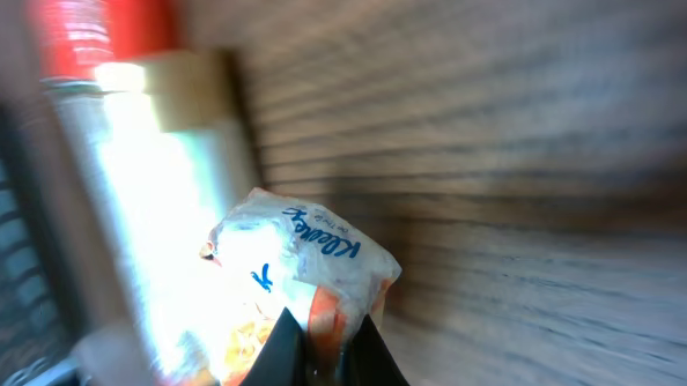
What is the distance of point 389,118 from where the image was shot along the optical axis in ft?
0.380

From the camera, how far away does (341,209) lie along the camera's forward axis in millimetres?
140

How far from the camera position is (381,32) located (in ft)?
0.358

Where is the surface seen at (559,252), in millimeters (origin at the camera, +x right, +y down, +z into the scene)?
(55, 15, 96)

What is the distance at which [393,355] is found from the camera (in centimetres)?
14.6

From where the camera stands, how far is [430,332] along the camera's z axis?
0.430 feet

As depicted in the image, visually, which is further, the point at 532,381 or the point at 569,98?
the point at 532,381

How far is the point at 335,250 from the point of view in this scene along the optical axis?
9.2 cm

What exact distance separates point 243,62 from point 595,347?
150 mm

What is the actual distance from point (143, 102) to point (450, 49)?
10.4cm

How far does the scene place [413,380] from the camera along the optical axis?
0.143m

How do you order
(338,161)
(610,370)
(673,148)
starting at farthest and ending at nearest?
(338,161), (610,370), (673,148)

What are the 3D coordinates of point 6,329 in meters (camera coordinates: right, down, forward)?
(-0.403, 0.164, 0.434)

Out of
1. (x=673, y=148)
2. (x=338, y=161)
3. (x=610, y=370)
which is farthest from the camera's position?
(x=338, y=161)

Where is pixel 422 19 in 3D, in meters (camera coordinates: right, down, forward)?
(0.021, -0.047, 0.100)

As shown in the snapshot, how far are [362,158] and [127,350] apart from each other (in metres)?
0.438

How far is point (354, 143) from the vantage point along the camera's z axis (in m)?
0.127

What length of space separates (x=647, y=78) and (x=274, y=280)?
0.294 feet

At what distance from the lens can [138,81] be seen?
0.128 metres

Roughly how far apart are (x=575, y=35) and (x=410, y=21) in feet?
0.133

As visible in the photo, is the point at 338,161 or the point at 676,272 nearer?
the point at 676,272

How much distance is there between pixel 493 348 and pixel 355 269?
0.060m

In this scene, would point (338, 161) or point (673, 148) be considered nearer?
point (673, 148)
